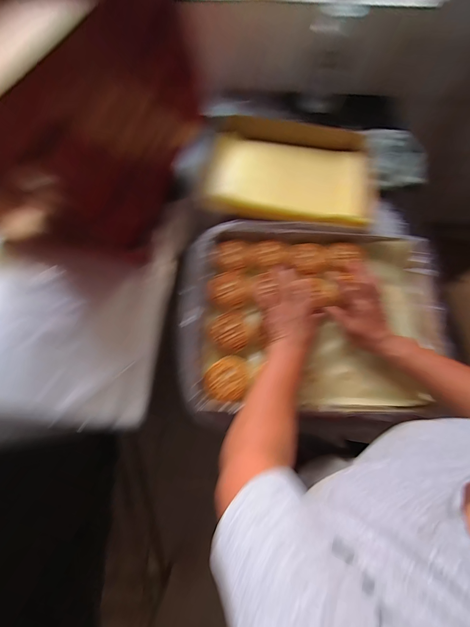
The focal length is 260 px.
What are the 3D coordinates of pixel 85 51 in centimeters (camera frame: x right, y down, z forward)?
(-29.5, -51.8, 51.9)

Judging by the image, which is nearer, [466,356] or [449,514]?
[449,514]

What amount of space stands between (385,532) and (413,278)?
1.653 feet

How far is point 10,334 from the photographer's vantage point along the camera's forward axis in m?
0.620

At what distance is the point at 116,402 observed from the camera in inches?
24.08

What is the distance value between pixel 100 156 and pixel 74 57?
191 mm

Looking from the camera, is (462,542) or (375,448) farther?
(375,448)

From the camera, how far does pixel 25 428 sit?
1.773 feet

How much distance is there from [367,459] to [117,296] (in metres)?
0.628

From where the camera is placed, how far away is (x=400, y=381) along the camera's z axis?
48.2cm

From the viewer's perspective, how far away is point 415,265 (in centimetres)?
53.8

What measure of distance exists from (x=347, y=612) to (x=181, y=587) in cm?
144.1

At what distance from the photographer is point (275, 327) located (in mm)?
454

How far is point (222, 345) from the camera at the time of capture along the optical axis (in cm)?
49.2

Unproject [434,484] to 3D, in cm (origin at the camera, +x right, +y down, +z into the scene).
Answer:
(15.7, 13.5, 20.7)

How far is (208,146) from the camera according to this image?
845mm

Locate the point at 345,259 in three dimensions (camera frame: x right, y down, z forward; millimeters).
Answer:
(233, -114, 555)

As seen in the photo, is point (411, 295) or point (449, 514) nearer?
point (449, 514)

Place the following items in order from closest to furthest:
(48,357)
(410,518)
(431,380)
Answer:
1. (410,518)
2. (431,380)
3. (48,357)

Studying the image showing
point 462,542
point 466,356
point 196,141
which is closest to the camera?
point 462,542

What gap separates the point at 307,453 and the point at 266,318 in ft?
1.234

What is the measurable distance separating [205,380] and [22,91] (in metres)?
0.756

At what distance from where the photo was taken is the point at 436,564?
151 mm
